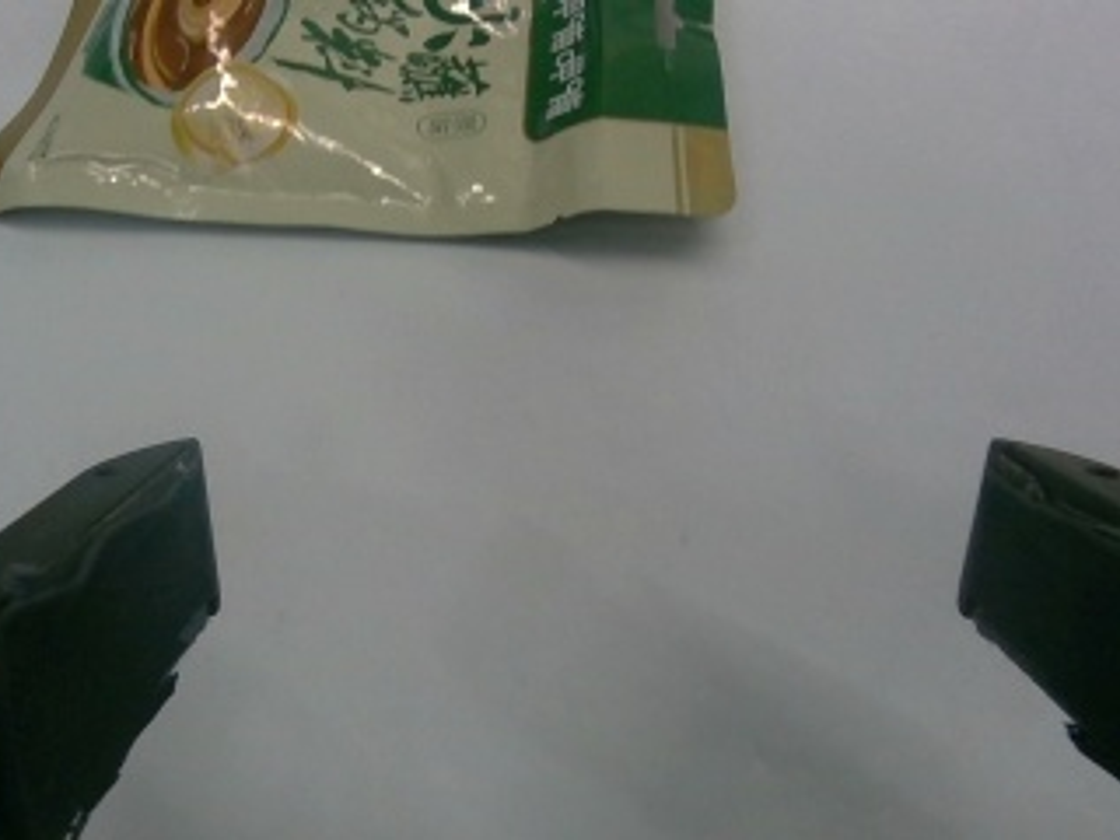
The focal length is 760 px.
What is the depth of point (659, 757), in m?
0.125
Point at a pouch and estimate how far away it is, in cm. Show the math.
Position in the image: (379, 106)
Endpoints: (12, 119), (726, 119)
Size in the image = 726 − 12 = 714 px
Real size ≈ 17.8 cm
Distance from the camera = focal length × real size / size in the image = 760 × 17.8 / 714 = 18.9 cm
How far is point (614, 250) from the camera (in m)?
0.176
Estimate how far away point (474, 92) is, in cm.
19.3
